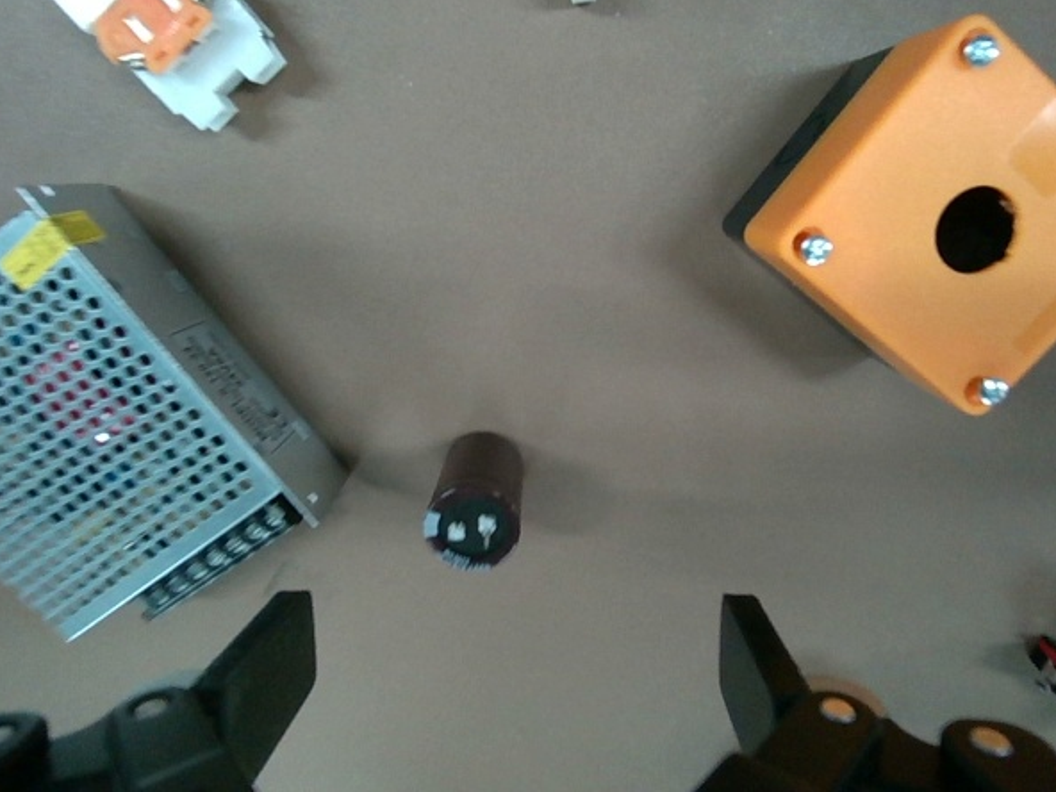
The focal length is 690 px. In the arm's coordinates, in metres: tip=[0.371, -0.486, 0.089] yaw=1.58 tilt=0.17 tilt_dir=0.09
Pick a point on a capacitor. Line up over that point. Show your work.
Capacitor: pixel (475, 498)
Going straight down, the gripper lands at: (524, 529)
Error right in the image ≈ -0.015 m
Error up in the image ≈ 0.011 m
Image right, in the arm's axes = (cos(yaw), sin(yaw)) = (cos(1.58), sin(1.58)) = (-0.009, 1.000)
Image up, in the arm's axes = (-sin(yaw), cos(yaw)) = (-1.000, -0.009)
Move = error right · image right + error up · image up = -0.015 · (-0.009, 1.000) + 0.011 · (-1.000, -0.009) = (-0.011, -0.015) m
Target = tip + move = (0.371, -0.486) + (-0.011, -0.015) = (0.360, -0.501) m
Distance to move = √((-0.011)² + (-0.015)²) = 0.019 m
Lined up before moving (within 0.02 m)? 0.019 < 0.02, so yes
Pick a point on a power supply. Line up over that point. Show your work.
Power supply: pixel (118, 398)
Going straight down, the gripper lands at: (524, 529)
Error right in the image ≈ -0.122 m
Error up in the image ≈ 0.043 m
Image right, in the arm's axes = (cos(yaw), sin(yaw)) = (cos(1.58), sin(1.58)) = (-0.009, 1.000)
Image up, in the arm's axes = (-sin(yaw), cos(yaw)) = (-1.000, -0.009)
Move = error right · image right + error up · image up = -0.122 · (-0.009, 1.000) + 0.043 · (-1.000, -0.009) = (-0.042, -0.122) m
Target = tip + move = (0.371, -0.486) + (-0.042, -0.122) = (0.329, -0.608) m
Distance to move = √((-0.042)² + (-0.122)²) = 0.129 m
Lined up before moving (within 0.02 m)? 0.129 ≥ 0.02, so no
